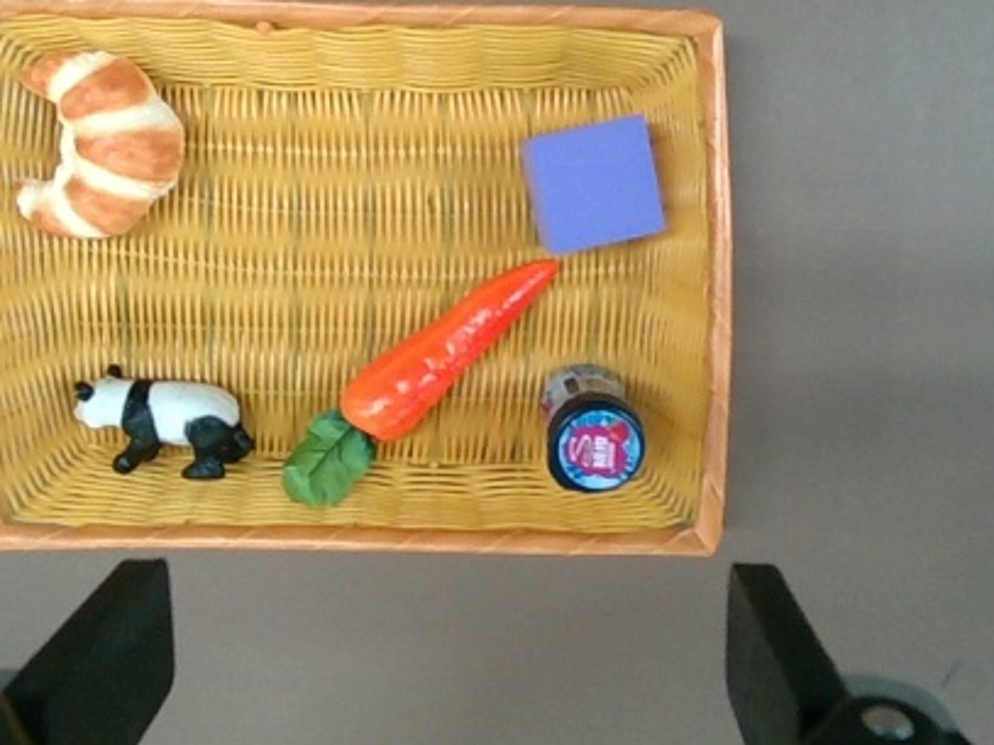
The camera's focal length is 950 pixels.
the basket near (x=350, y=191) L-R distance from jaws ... 0.080 m left
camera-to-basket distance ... 0.536 m
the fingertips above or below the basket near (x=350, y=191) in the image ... below
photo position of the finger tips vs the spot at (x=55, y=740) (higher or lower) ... higher
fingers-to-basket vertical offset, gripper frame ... 0.069 m up
